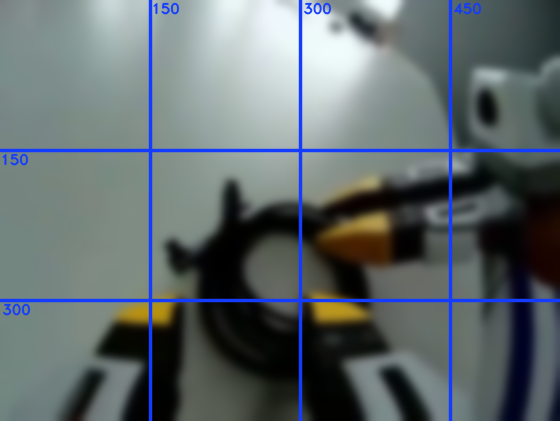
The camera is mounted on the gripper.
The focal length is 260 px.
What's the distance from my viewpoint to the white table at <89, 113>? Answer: It's 16.4 cm away.
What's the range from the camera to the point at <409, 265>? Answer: The depth is 22.1 cm.
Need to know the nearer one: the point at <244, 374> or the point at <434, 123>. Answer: Should be the point at <244, 374>.
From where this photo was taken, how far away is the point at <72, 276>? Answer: The camera is 10.5 cm from the point at <72, 276>.
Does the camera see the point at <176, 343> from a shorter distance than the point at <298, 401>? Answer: Yep
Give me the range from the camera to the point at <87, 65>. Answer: Close to 19.2 cm.
